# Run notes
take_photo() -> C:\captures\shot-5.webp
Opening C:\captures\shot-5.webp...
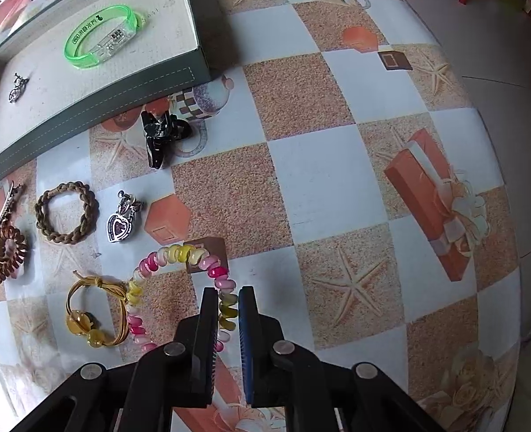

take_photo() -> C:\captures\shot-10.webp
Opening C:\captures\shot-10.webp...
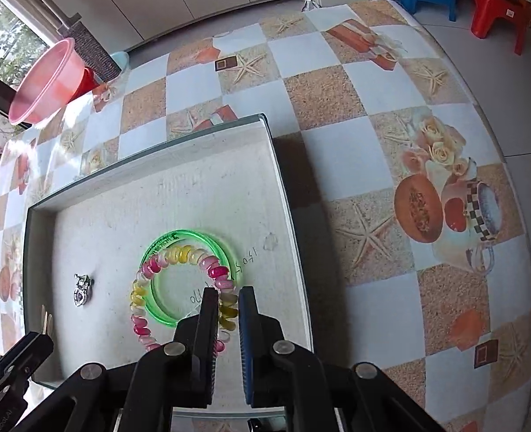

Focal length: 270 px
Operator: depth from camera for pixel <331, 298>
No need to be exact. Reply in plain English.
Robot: Relative to the camera, pixel <331, 298> sits at a depth of 18 centimetres.
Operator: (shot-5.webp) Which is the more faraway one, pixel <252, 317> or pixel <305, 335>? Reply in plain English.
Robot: Between pixel <305, 335> and pixel <252, 317>, the one that lies farther from the camera is pixel <305, 335>.
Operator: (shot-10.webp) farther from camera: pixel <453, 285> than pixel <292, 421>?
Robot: yes
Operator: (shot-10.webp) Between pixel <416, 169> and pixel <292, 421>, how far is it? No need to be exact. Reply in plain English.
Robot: From pixel <292, 421> to pixel <416, 169> it is 20 centimetres.
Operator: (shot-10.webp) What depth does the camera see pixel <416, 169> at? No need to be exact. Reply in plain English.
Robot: Pixel <416, 169> lies at roughly 19 centimetres from the camera.
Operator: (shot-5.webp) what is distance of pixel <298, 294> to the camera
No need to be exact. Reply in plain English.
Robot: Pixel <298, 294> sits 15 centimetres from the camera.
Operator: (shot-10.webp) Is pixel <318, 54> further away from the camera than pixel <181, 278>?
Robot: yes
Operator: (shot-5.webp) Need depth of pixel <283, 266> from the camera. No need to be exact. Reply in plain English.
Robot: Seen from the camera, pixel <283, 266> lies at a depth of 16 centimetres.
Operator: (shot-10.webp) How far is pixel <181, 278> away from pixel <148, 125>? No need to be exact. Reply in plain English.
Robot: From pixel <181, 278> to pixel <148, 125> it is 17 centimetres.
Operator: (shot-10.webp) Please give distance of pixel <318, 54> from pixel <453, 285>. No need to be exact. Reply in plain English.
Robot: Going straight from pixel <318, 54> to pixel <453, 285> covers 25 centimetres.
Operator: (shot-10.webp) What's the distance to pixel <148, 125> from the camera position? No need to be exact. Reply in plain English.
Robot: From the lens, pixel <148, 125> is about 26 centimetres away.
